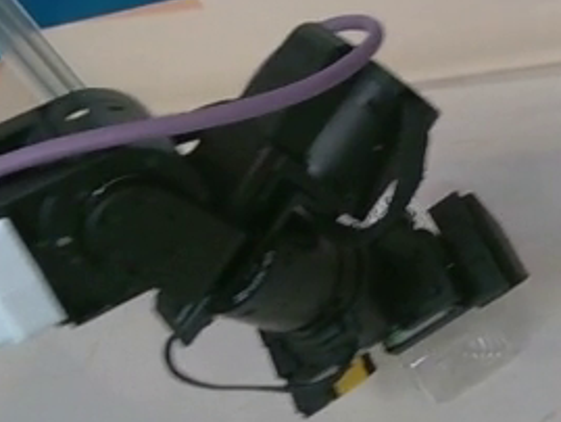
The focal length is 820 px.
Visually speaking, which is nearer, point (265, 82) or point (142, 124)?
point (142, 124)

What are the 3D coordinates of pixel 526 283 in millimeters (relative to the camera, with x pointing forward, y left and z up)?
(531, -163, -48)

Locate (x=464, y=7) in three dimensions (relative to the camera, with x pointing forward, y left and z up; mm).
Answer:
(682, -156, 173)

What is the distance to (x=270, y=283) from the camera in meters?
0.333

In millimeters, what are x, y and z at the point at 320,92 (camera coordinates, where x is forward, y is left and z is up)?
(322, -16, 46)

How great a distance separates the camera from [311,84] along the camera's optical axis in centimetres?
31.9

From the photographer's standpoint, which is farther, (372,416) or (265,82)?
(372,416)

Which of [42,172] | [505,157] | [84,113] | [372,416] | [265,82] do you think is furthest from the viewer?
[505,157]

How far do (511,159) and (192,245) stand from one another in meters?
0.377

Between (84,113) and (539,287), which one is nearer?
(84,113)

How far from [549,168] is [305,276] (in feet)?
1.023

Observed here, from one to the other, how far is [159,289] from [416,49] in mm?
496

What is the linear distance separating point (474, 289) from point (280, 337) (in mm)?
102

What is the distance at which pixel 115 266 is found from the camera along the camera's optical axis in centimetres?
29.6

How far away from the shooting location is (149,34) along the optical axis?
886 mm

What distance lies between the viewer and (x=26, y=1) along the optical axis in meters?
0.930

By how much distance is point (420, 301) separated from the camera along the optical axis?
0.402 m

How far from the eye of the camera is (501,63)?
0.710m

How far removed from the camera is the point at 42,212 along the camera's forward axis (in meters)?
0.282

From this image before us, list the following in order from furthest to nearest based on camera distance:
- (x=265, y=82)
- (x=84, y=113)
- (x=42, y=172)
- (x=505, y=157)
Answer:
(x=505, y=157) → (x=265, y=82) → (x=84, y=113) → (x=42, y=172)

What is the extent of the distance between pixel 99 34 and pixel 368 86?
25.74 inches

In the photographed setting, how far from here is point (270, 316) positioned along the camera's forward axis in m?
0.348
